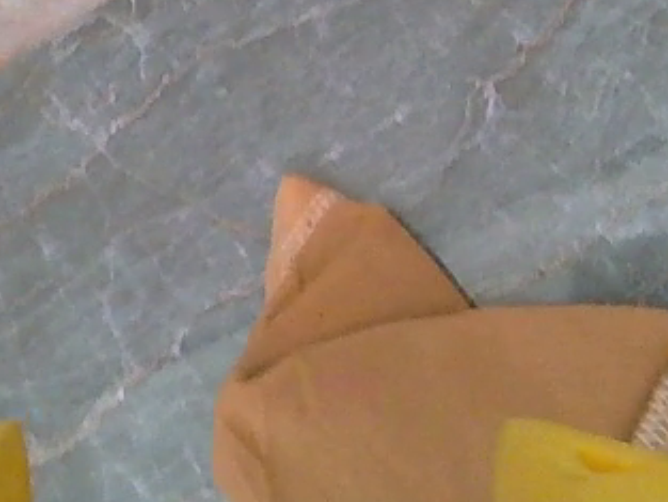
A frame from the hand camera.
the t-shirt seen at 398,432 distance from lens:
21.1 cm
est. distance the spot at pixel 462,259 to the t-shirt seen at 398,432:
4.9 cm
the spot at pixel 18,419 camera range:
27.1 cm
the spot at pixel 212,167 distance from lens:
25.2 cm
the spot at pixel 26,227 depth value:
27.3 cm
spatial distance the spot at pixel 218,321 to the spot at pixel 26,227:
7.8 cm
